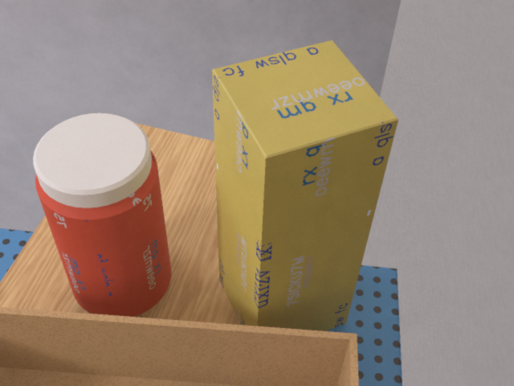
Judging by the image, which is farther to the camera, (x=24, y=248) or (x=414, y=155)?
(x=414, y=155)

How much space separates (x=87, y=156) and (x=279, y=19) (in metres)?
0.403

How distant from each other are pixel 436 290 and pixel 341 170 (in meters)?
1.345

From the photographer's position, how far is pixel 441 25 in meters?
2.329

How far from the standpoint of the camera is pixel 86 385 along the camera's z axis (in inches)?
16.42

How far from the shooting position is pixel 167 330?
37.0 centimetres

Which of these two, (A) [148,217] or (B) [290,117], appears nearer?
(B) [290,117]

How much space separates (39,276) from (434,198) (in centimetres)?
145.8

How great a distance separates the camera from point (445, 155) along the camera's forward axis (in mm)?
1889

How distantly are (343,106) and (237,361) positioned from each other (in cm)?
17.5

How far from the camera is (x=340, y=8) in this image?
692 millimetres

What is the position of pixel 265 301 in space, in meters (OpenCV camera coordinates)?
(0.005, 0.065, 0.384)

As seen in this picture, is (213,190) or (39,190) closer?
(39,190)

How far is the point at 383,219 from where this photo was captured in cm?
172.4

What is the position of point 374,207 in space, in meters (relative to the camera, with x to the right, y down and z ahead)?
(0.066, 0.008, 0.357)

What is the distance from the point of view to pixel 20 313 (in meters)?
0.370

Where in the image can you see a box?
[296,183]

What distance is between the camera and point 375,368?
434 mm
